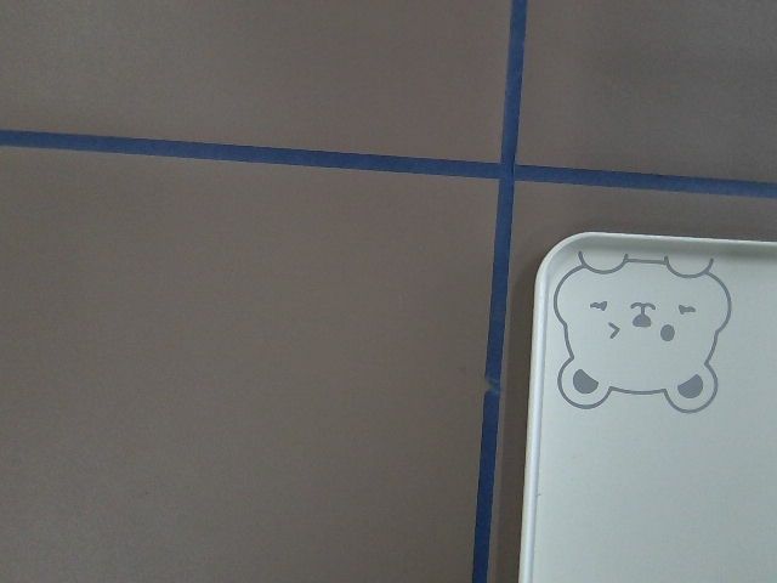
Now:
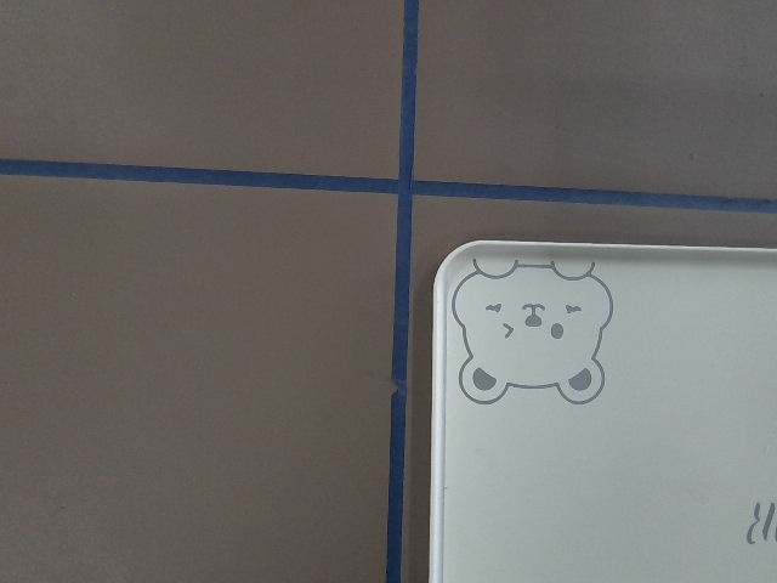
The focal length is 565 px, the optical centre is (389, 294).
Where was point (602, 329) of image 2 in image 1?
[718, 333]
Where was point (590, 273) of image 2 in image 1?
[708, 271]
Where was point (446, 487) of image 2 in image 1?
[539, 494]
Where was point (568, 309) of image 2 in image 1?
[681, 309]
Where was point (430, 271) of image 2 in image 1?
[531, 263]
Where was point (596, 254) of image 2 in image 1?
[716, 250]
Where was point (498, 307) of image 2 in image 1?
[604, 305]
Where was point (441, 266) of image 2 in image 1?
[544, 259]
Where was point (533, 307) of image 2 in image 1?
[642, 306]
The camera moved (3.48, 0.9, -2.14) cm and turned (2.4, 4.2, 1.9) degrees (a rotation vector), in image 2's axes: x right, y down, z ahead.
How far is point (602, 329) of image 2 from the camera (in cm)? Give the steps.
Match in image 1: (718, 333)
Lens distortion: small
With the camera's turn undone = (718, 333) rotated by (-2.4, -4.2, -1.9) degrees = (667, 345)
Disparity in x = 667 − 602 = 65 px
Pixels from centre = 667 − 389 = 278 px
Depth = (focal length × move right − pixels from centre × move ahead) / disparity = (565 × 3.48 − 278 × (-2.14)) / 65 = (1966.2 − (-594.92)) / 65 = 2561.12 / 65 = 39.4 cm
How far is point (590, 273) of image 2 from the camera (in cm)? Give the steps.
Match in image 1: (708, 271)
Lens distortion: small
With the camera's turn undone = (708, 271) rotated by (-2.4, -4.2, -1.9) degrees = (655, 286)
Disparity in x = 655 − 590 = 65 px
Pixels from centre = 655 − 389 = 266 px
Depth = (focal length × move right − pixels from centre × move ahead) / disparity = (565 × 3.48 − 266 × (-2.14)) / 65 = (1966.2 − (-569.24)) / 65 = 2535.44 / 65 = 39.0 cm
